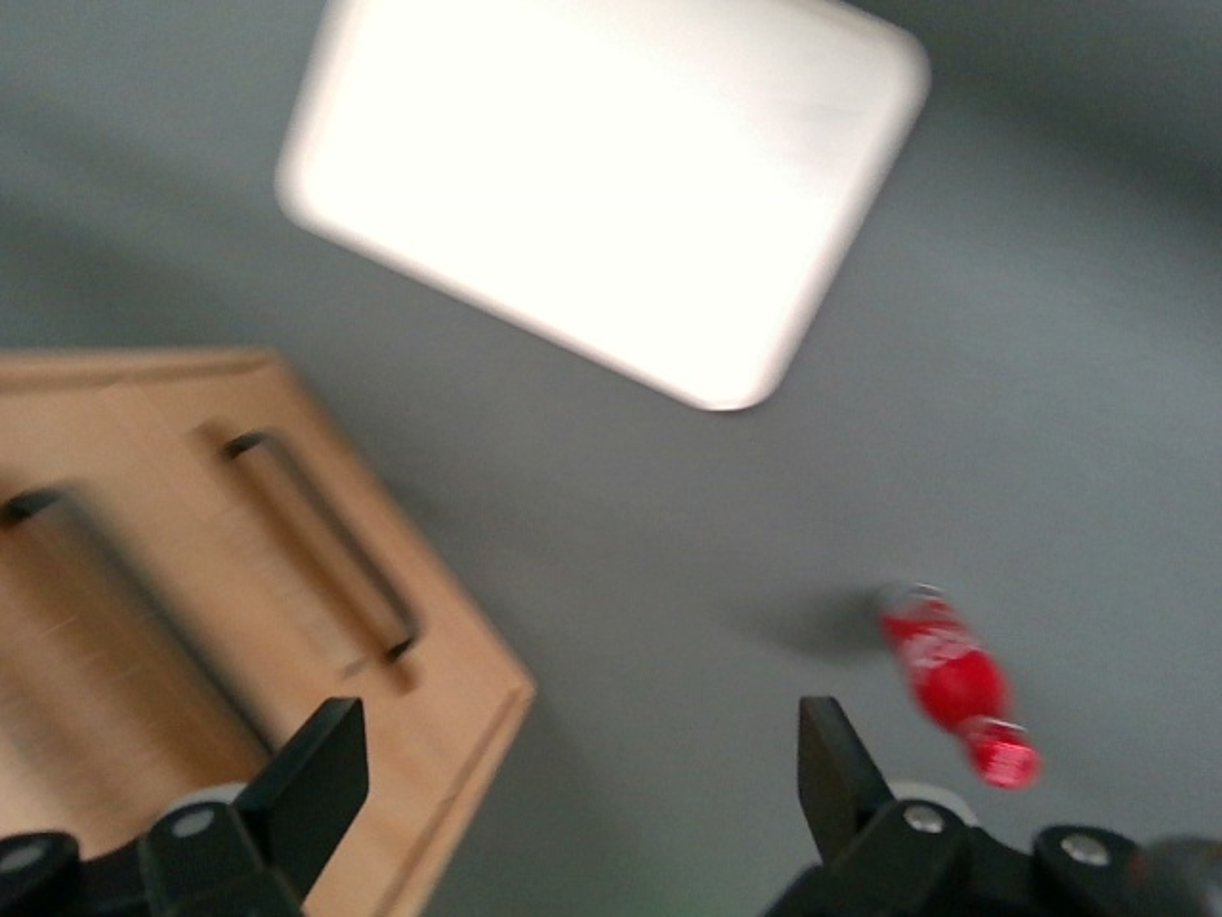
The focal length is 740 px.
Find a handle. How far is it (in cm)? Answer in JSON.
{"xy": [264, 459], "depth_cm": 47.2}
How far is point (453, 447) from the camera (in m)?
0.566
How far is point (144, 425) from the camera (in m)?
0.406
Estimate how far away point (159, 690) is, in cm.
31.5
